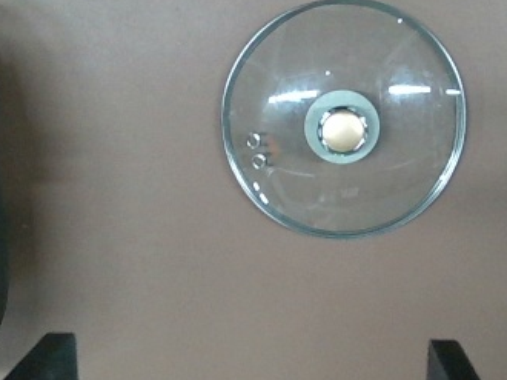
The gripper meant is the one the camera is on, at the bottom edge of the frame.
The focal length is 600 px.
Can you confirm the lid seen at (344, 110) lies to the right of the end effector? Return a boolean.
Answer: true
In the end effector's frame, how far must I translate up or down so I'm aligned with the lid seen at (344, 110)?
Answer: up 6.2 cm
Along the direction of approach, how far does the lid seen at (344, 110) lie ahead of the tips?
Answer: 38.3 cm
